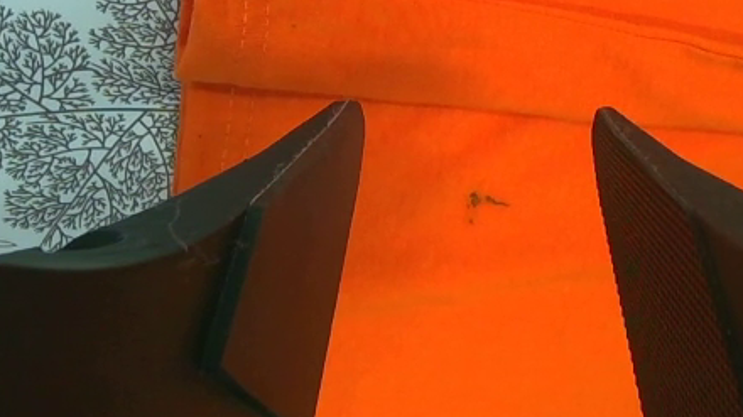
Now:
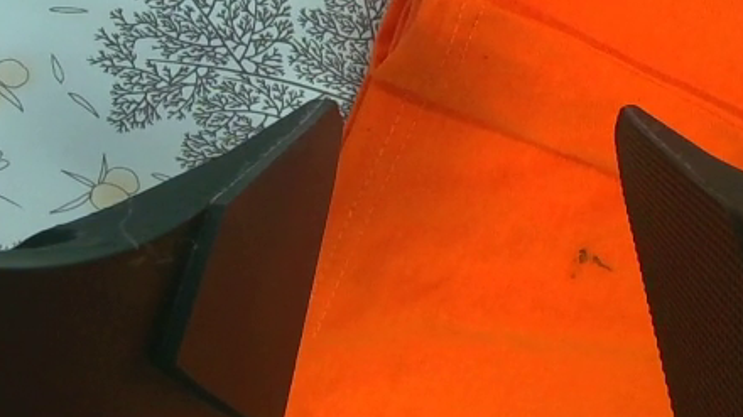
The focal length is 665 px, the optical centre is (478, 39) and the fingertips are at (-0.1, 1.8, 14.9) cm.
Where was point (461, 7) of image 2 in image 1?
out of view
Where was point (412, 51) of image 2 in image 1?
[204, 42]
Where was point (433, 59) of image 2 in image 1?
[230, 44]
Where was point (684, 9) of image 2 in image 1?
out of view
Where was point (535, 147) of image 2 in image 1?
[390, 104]
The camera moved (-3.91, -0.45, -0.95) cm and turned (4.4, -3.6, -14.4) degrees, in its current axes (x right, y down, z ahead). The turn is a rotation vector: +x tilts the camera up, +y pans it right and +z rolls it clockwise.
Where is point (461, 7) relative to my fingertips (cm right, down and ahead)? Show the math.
Same point in image 1: out of view, so can't triangulate
Estimated depth ≈ 17.7 cm
Right of the camera = (x - centre x) * depth / focal length = (461 - 478) * 17.7 / 665 = -0.5 cm
Down from the camera = (y - centre y) * depth / focal length = (7 - 39) * 17.7 / 665 = -0.9 cm
Offset = (right, down, depth) - fingertips = (-0.5, -0.9, 17.7) - (-0.1, 1.8, 14.9) = (-0.4, -2.7, 2.8) cm
Is that point where the fingertips would close? no
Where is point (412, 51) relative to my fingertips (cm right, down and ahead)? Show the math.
Same point in image 1: (204, 42)
Lens distortion: small
With the camera's turn undone = (204, 42) rotated by (-4.4, 3.6, 14.4) degrees = (253, 30)
Parallax in x = 253 - 412 = -159 px
Pixels from centre = 253 - 478 = -225 px
Depth = (focal length * move right - pixels from centre * move ahead) / parallax = (665 * (-3.91) - (-225) * (-0.95)) / (-159) = (-2600.15 - 213.75) / (-159) = -2813.9 / (-159) = 17.7 cm
Right of the camera = (x - centre x) * depth / focal length = (412 - 478) * 17.7 / 665 = -1.8 cm
Down from the camera = (y - centre y) * depth / focal length = (51 - 39) * 17.7 / 665 = 0.3 cm
Offset = (right, down, depth) - fingertips = (-1.8, 0.3, 17.7) - (-0.1, 1.8, 14.9) = (-1.7, -1.5, 2.8) cm
Is that point where the fingertips would close? no
